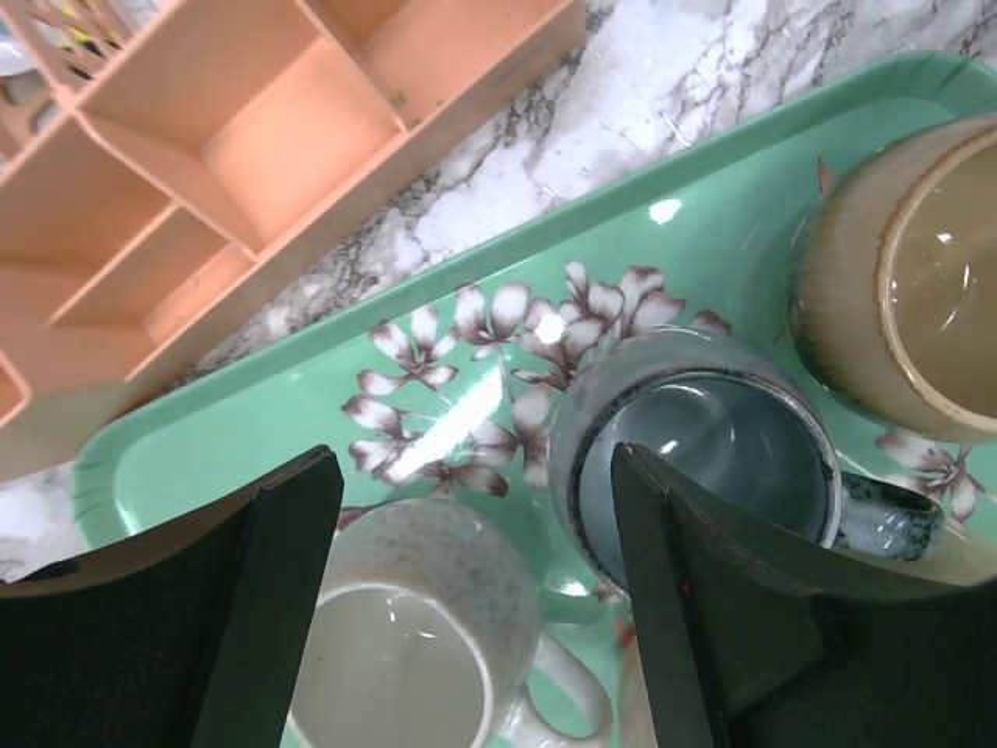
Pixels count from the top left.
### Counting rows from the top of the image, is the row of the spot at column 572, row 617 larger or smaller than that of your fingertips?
larger

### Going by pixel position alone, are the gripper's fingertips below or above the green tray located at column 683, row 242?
below

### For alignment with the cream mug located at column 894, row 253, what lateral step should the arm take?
11.3 cm right

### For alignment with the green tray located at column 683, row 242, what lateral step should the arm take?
8.3 cm right

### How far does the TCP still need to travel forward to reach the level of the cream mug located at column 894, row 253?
4.8 cm

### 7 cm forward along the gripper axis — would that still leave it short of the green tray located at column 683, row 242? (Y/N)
Y

